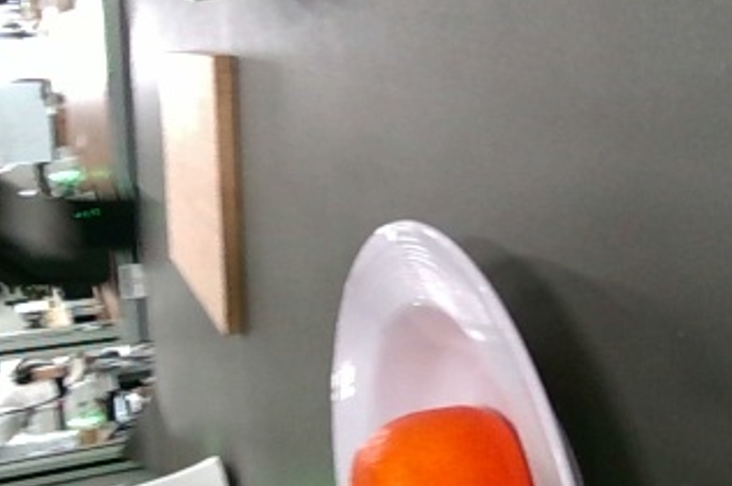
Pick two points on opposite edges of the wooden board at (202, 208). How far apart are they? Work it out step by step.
True size ≈ 23.8 cm
Endpoints: (197, 55), (207, 312)
Size in pixels = sqrt((207 - 197)^2 + (312 - 55)^2) = 257 px
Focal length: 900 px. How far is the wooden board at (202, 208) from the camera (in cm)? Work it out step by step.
Depth = focal length * true size / size in pixels = 900 * 23.8 / 257 = 83.3 cm
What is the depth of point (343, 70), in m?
0.478
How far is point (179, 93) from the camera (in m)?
0.910
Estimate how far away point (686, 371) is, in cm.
24.1
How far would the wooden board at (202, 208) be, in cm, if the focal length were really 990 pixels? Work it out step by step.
Depth = focal length * true size / size in pixels = 990 * 23.8 / 257 = 91.7 cm
